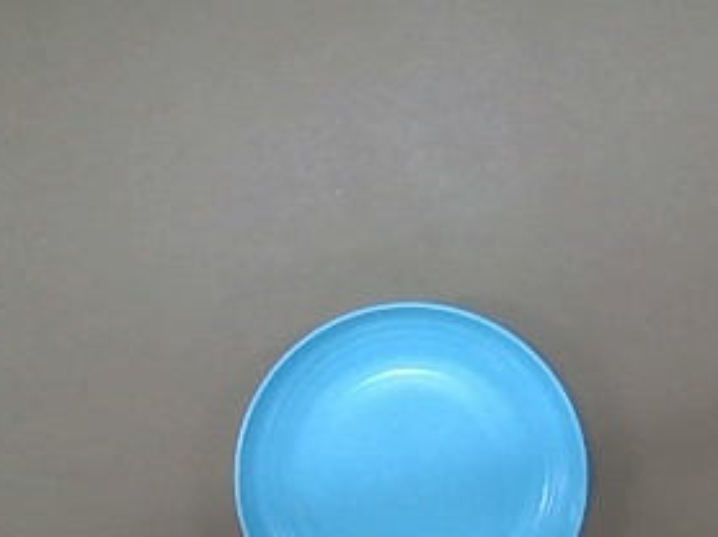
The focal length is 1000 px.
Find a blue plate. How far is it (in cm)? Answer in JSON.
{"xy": [409, 458], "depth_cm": 57.7}
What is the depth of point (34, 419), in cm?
58.2
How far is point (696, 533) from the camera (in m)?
0.581
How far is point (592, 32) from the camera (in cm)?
57.6
